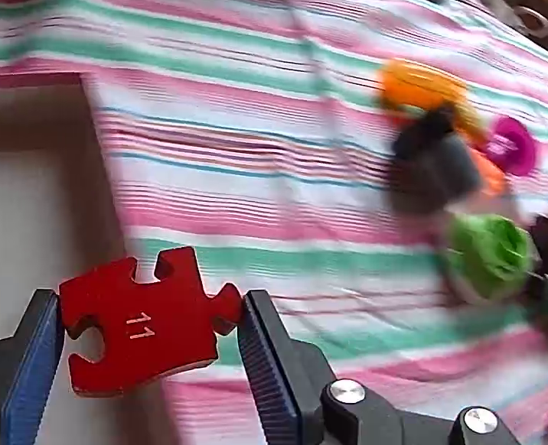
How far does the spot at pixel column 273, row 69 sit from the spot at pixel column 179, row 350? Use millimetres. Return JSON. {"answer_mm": 250}
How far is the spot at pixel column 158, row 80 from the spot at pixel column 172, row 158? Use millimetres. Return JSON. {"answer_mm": 61}
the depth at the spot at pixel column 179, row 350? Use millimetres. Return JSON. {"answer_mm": 107}
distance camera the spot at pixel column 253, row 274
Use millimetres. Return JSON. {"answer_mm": 217}
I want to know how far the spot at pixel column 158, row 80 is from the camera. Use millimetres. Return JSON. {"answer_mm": 262}
